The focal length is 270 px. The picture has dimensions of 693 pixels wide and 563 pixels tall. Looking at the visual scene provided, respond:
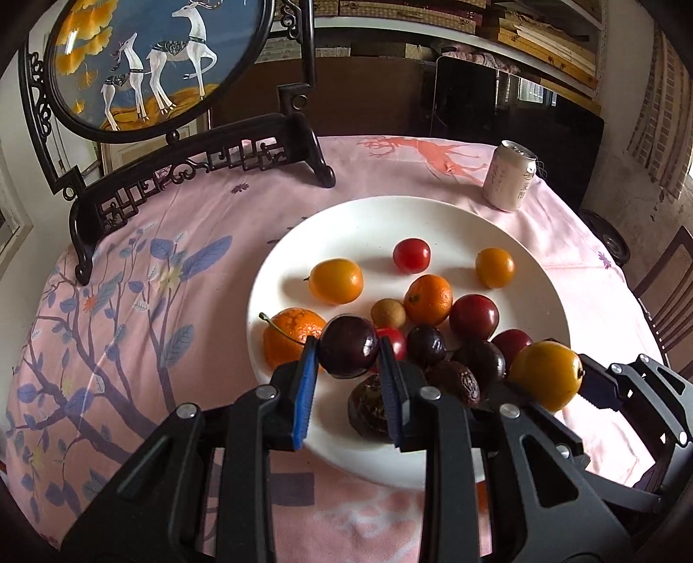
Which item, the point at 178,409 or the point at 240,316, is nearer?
the point at 178,409

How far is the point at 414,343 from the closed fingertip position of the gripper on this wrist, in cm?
5.7

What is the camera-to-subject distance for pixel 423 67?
739mm

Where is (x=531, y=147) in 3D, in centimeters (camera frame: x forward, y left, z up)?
(139.8, -131.8, 91.2)

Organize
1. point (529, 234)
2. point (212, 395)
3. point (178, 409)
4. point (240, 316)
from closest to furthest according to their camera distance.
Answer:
point (178, 409) < point (212, 395) < point (240, 316) < point (529, 234)

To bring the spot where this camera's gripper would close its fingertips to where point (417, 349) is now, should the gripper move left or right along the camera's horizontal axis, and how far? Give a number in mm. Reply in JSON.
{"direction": "right", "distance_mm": 46}

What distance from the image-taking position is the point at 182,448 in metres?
0.05

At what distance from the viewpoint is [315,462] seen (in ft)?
0.45

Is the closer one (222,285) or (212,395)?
(212,395)

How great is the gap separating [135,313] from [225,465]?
23.7 cm

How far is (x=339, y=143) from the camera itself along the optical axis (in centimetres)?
44.2

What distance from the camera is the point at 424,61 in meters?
0.76

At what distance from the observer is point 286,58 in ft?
2.46

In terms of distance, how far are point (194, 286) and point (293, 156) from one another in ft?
0.80

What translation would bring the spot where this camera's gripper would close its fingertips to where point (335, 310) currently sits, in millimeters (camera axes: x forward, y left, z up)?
(74, 8, 7)

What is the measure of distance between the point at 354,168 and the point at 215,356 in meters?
0.32

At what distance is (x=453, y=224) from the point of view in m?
0.26

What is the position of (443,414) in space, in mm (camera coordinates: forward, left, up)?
(66, -28, -41)

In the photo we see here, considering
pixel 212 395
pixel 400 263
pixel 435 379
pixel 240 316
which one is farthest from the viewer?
pixel 400 263

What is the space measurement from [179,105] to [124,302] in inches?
9.47

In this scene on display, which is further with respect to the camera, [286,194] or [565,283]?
[286,194]

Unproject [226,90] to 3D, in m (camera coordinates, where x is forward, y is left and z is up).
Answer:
(0.251, 0.151, 0.233)

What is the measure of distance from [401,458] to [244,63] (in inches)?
16.56

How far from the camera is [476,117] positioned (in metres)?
0.81

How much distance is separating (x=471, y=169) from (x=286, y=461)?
18.63 inches

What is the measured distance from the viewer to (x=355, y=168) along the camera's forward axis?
0.38 meters

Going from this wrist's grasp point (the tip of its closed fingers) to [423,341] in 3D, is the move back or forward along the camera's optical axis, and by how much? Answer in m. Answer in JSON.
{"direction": "forward", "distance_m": 0.032}
